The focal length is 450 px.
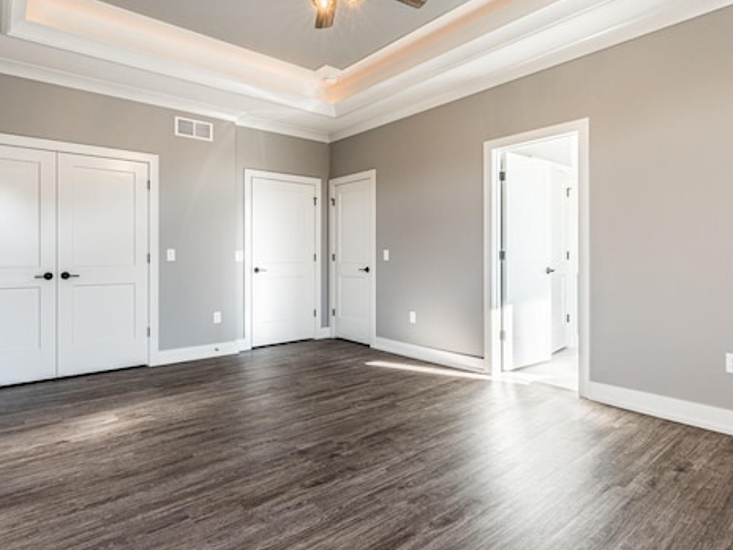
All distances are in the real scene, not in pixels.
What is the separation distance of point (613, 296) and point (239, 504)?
9.40ft

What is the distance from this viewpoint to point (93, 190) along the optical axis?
158 inches

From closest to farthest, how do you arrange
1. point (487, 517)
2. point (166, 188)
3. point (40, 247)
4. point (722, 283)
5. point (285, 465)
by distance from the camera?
point (487, 517) → point (285, 465) → point (722, 283) → point (40, 247) → point (166, 188)

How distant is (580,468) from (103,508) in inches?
91.4

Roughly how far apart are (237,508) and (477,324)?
2856 millimetres

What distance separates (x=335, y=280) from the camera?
19.3 ft

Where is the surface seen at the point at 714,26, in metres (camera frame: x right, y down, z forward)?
(2.17, -1.56, 2.85)

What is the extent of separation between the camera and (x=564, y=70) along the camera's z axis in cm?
355

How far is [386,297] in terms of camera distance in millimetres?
5189

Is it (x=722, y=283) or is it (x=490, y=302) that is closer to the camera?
(x=722, y=283)

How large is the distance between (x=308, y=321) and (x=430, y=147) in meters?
2.62

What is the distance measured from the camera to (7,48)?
10.5 ft

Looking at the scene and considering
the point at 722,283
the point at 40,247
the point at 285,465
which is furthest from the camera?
the point at 40,247

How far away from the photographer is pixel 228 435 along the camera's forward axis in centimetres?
280

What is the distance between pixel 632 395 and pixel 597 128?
6.38 ft

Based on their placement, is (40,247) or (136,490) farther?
(40,247)

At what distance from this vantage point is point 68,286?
12.8 ft

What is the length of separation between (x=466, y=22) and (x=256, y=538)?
12.0 feet

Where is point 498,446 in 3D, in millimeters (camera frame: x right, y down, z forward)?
(759, 989, 2717)

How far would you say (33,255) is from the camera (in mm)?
3709

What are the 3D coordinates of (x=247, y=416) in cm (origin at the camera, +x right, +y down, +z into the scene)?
(-83, 97, 312)

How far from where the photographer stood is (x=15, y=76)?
3.53m
